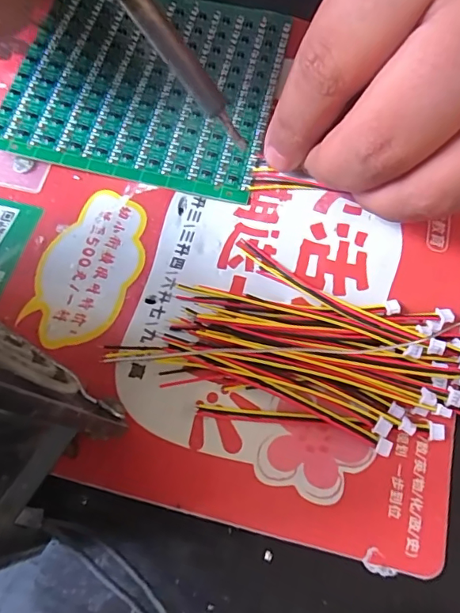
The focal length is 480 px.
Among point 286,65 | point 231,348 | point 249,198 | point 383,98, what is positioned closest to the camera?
point 383,98

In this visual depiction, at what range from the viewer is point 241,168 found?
0.178m

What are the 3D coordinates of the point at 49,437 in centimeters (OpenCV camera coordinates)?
(-4.8, 3.5, 12.9)

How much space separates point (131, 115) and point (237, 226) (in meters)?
0.063

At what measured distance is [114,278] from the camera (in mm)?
165

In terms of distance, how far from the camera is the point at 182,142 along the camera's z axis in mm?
182

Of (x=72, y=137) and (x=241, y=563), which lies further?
(x=72, y=137)

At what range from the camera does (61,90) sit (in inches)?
7.41

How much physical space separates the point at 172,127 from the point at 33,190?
2.24 inches

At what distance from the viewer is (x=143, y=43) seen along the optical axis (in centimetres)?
19.7

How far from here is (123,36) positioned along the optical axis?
7.83 inches

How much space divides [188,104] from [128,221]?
54 mm

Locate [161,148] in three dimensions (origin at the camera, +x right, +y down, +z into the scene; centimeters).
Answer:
(-2.6, -6.0, 18.1)

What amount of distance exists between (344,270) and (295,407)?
5.0 cm

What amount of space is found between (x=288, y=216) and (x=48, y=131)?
96 millimetres

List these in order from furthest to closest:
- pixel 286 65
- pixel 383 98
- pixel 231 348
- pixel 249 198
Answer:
pixel 286 65
pixel 249 198
pixel 231 348
pixel 383 98

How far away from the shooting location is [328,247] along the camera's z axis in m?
0.165

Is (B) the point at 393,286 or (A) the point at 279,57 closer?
(B) the point at 393,286

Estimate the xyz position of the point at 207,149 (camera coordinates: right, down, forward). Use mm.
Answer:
(-8, -59, 181)

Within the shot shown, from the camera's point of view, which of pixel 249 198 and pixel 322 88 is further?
pixel 249 198

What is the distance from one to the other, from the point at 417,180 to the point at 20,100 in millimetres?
150

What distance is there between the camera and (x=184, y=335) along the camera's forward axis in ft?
0.496

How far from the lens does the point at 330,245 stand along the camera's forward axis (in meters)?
0.165
